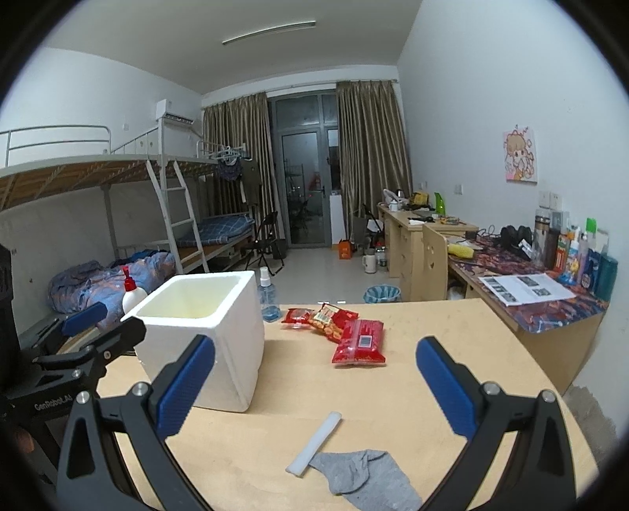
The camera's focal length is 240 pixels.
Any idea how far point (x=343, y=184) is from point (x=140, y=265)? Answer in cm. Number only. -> 296
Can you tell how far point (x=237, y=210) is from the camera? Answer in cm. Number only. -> 380
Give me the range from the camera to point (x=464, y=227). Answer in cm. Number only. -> 151
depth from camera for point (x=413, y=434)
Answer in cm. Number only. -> 24
